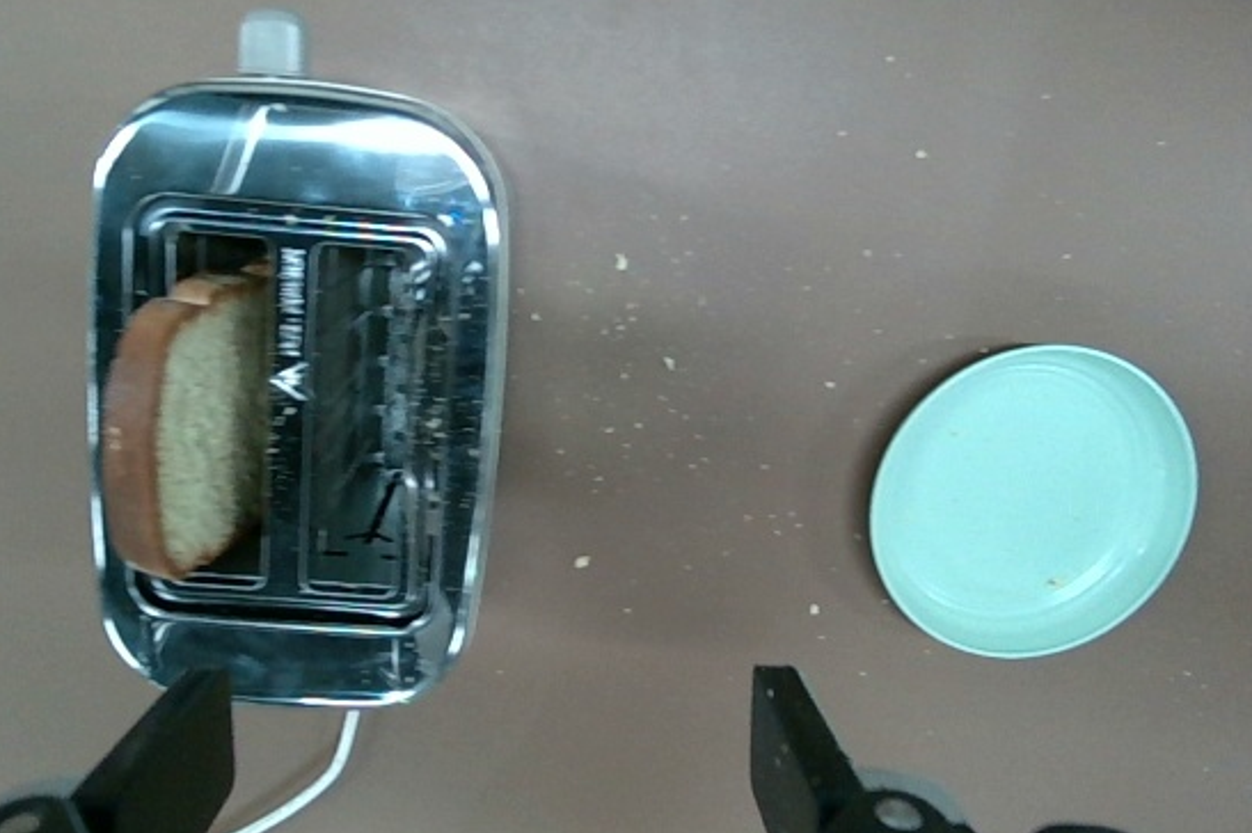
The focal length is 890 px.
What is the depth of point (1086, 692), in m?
0.580
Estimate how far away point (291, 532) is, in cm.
34.6
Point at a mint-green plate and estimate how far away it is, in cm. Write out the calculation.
Location: (1037, 484)
Endpoints: (873, 501), (1193, 501)
Size in the image = 1193 - 873 = 320 px
Physical size ≈ 19.6 cm
Depth = focal length * physical size / size in the image = 890 * 19.6 / 320 = 54.5 cm
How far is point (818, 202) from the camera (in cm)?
50.8
